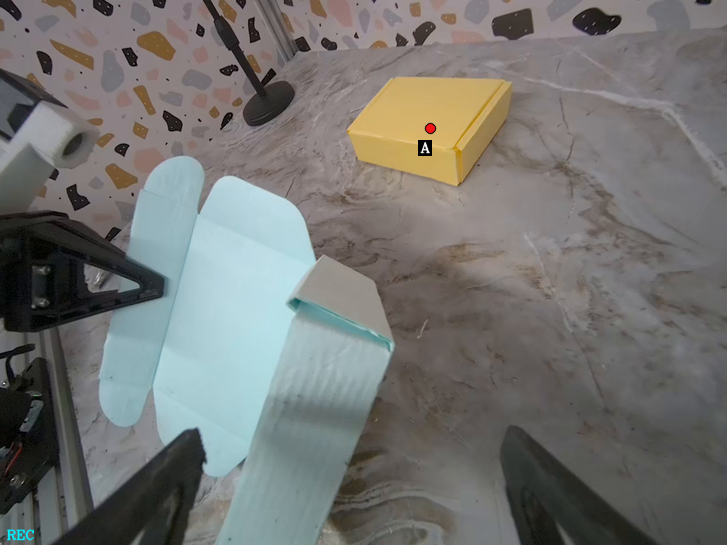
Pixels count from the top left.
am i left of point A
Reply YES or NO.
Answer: YES
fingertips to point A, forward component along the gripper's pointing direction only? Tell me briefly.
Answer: Still 287 mm.
